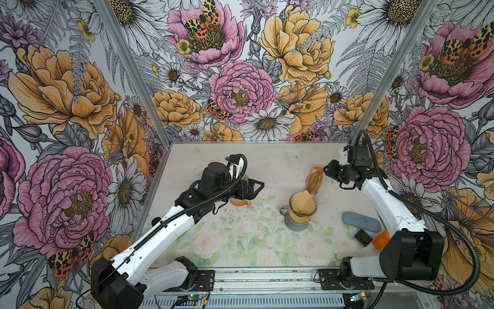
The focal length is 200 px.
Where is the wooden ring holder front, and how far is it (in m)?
(296, 218), 0.807 m
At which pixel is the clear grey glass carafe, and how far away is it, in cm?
(292, 224), 85.6 cm
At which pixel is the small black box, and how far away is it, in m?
(362, 236), 0.840 m
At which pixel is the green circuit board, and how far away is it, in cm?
(353, 298), 72.0 cm
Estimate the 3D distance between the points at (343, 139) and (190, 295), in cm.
120.1
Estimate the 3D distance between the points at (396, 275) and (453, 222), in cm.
42.8
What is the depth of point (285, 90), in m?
1.020
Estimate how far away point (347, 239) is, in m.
0.859
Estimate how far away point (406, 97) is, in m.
0.860
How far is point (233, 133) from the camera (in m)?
1.243
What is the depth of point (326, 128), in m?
1.219
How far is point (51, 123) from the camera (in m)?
0.550
